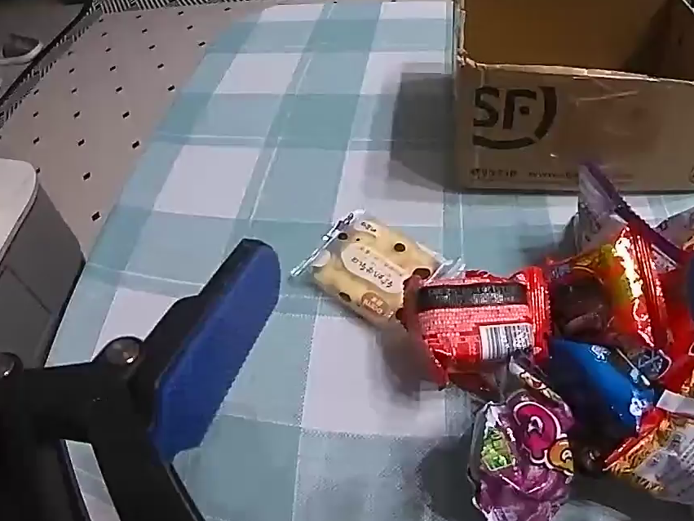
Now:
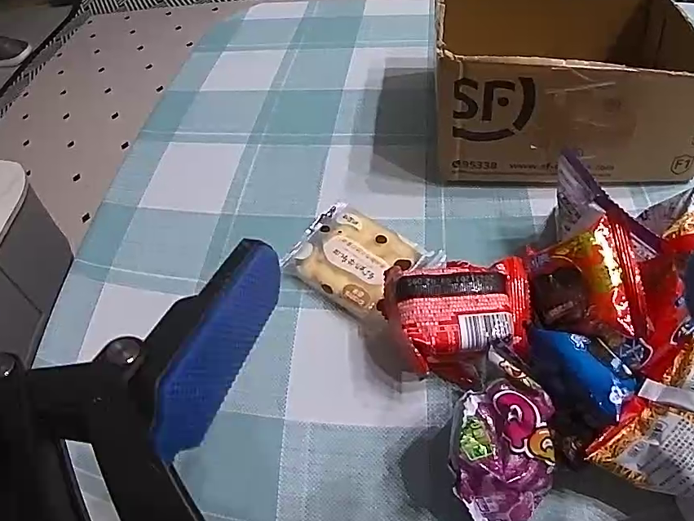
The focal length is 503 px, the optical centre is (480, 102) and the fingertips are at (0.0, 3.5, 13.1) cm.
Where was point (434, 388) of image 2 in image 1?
[452, 397]
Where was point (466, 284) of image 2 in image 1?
[487, 295]
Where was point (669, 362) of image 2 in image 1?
[687, 373]
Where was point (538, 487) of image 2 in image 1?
[556, 497]
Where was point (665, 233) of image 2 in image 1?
[686, 245]
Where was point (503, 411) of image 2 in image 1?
[523, 422]
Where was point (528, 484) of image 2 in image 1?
[546, 494]
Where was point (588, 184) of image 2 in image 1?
[609, 195]
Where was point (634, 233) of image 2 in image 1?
[655, 244]
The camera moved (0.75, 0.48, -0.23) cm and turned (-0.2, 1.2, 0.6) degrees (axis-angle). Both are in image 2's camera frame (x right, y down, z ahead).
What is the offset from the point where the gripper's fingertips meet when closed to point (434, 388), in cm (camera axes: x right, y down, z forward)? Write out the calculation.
In image 1: (452, 397)
Lens distortion: too large to triangulate
Estimated depth ≈ 27.3 cm
Right of the camera ≈ -2.9 cm
Down from the camera ≈ 17.6 cm
Offset = (right, down, depth) − fingertips = (-2.9, 17.6, 27.3) − (0.0, 3.5, 13.1) = (-2.9, 14.1, 14.2) cm
Between the fingers? no
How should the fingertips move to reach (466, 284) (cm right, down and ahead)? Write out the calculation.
In image 1: (487, 295)
Lens distortion: too large to triangulate
Estimated depth ≈ 27.3 cm
Right of the camera ≈ -0.8 cm
Down from the camera ≈ 10.4 cm
Offset = (right, down, depth) − fingertips = (-0.8, 10.4, 27.3) − (0.0, 3.5, 13.1) = (-0.8, 6.9, 14.2) cm
Between the fingers? no
